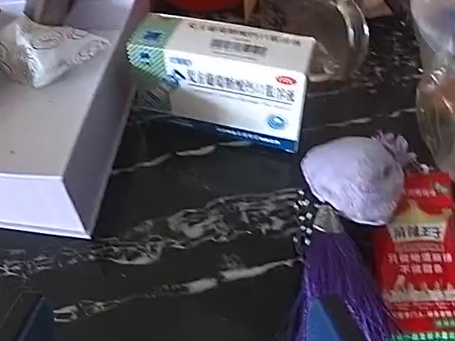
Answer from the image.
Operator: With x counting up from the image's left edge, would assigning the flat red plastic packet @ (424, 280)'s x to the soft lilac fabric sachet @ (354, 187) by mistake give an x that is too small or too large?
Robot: too large
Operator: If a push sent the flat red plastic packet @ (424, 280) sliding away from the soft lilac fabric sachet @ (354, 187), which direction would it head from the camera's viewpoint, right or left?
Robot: right
